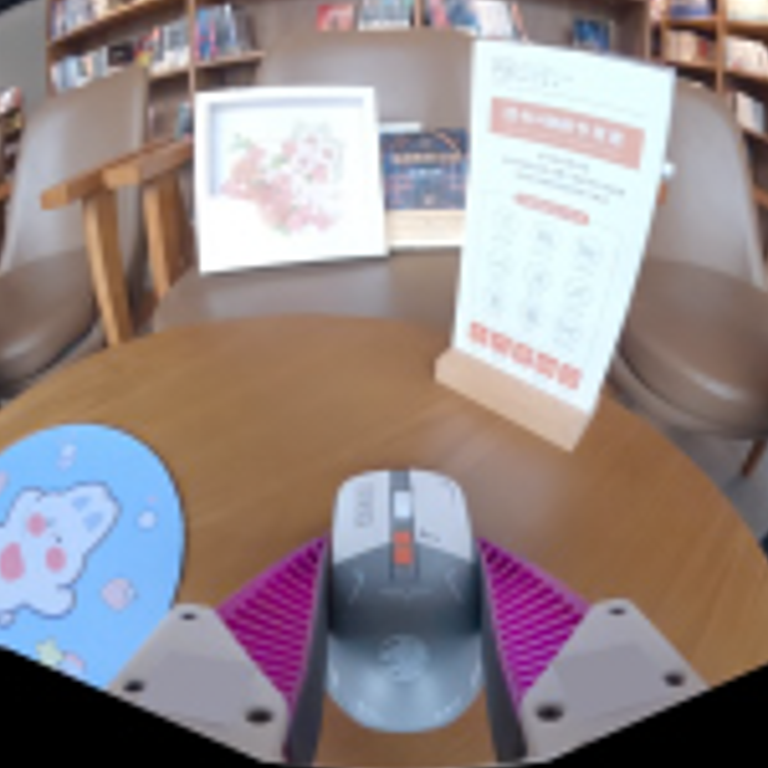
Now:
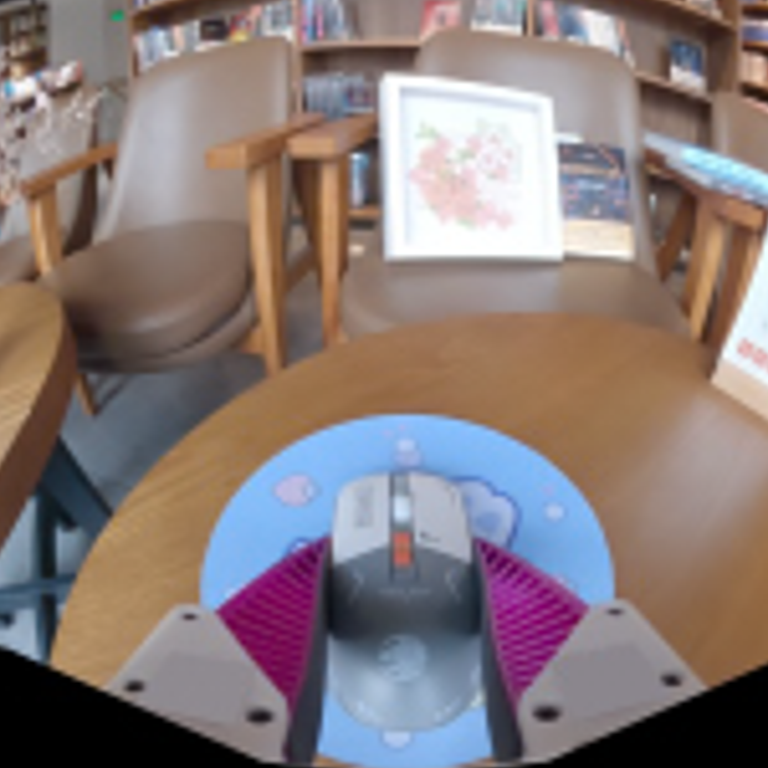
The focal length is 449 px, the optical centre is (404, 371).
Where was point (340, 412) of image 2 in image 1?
[44, 424]
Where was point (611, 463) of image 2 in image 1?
[235, 477]
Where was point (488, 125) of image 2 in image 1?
[306, 127]
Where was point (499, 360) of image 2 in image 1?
[183, 371]
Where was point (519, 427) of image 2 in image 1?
[161, 437]
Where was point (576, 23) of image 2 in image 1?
[466, 12]
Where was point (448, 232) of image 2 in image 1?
[261, 241]
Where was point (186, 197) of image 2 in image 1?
[65, 227]
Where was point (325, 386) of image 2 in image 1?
[45, 403]
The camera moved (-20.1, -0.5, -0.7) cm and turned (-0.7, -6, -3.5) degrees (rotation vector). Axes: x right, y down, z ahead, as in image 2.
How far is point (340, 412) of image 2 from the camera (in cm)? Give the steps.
Match in image 1: (44, 424)
Lens distortion: too large to triangulate
Estimated depth ≈ 28.3 cm
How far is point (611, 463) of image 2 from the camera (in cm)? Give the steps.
Match in image 1: (235, 477)
Lens distortion: too large to triangulate
Estimated depth ≈ 25.2 cm
